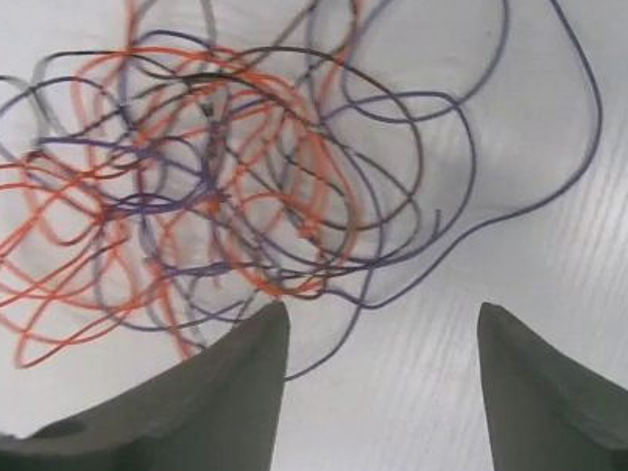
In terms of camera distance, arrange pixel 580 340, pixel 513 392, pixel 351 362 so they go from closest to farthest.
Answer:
pixel 513 392 → pixel 580 340 → pixel 351 362

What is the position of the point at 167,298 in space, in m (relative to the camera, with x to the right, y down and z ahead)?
(-0.070, 0.031, 0.302)

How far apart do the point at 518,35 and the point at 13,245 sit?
263 millimetres

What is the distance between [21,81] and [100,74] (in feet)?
0.143

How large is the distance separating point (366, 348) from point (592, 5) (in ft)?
0.558

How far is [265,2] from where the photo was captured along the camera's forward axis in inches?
10.48

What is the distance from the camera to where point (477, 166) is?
0.247 metres

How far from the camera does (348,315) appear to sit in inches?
10.80

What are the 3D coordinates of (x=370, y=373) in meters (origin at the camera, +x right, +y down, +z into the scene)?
(0.026, 0.063, 0.275)

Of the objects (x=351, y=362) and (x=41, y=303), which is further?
(x=41, y=303)

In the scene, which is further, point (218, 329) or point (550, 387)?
point (218, 329)

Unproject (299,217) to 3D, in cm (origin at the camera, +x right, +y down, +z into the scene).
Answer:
(-0.6, -0.8, 27.5)

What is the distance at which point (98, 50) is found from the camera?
0.964 ft

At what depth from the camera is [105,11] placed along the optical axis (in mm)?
290

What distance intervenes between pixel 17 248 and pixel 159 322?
0.277ft

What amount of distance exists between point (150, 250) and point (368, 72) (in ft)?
0.437

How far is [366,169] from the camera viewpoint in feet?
0.861

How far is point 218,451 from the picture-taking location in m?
0.093

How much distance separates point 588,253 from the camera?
238mm

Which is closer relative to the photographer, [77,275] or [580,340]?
[580,340]

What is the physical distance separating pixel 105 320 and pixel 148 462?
262mm

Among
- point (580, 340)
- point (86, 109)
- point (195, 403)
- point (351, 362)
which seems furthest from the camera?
point (86, 109)

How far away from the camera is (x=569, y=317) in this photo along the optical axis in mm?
244
